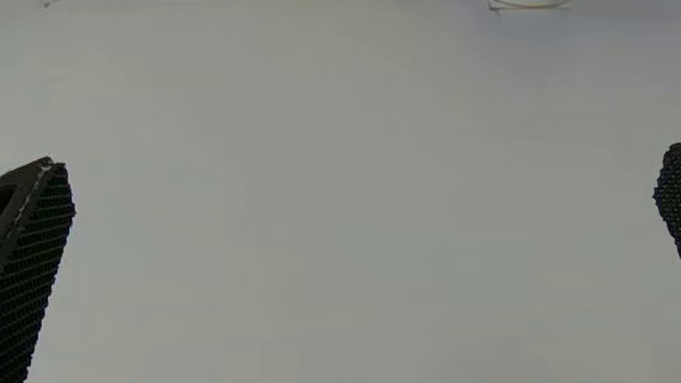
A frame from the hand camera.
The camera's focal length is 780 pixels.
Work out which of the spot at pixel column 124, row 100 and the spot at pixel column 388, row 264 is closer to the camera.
spot at pixel column 388, row 264
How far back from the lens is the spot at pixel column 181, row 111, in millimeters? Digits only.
406
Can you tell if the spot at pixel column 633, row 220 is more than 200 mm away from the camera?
yes
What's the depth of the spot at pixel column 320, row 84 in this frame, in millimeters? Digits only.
430
